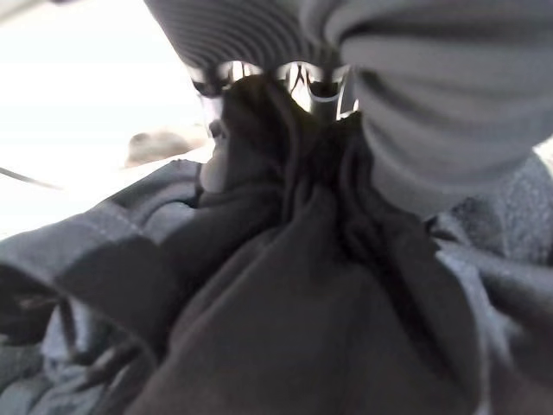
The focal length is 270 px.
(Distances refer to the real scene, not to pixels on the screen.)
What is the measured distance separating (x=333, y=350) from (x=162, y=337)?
4.4 cm

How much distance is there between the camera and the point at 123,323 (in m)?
0.07

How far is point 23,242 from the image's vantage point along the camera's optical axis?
0.08 meters

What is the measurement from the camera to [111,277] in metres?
0.07

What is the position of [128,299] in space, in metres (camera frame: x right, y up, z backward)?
(-0.041, -0.020, -0.072)

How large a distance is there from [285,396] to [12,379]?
0.318 feet

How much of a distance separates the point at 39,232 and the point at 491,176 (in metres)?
0.12

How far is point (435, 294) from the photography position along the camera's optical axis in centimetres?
7.0

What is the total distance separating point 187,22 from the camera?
6.1cm

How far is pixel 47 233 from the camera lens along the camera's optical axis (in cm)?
7.9

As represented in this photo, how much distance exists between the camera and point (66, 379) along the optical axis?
84 millimetres

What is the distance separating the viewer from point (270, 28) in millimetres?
61

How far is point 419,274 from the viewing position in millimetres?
72

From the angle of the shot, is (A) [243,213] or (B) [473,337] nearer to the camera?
(B) [473,337]

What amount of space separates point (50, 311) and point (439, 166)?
12.2 cm

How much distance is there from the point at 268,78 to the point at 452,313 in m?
0.09

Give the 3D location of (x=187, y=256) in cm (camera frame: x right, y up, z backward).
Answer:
(-2.9, -1.0, -8.2)

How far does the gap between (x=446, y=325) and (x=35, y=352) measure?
0.13 metres

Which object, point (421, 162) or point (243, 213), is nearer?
point (421, 162)

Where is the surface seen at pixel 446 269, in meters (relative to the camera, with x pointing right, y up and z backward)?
(0.043, -0.012, -0.072)

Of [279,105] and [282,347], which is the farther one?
[279,105]
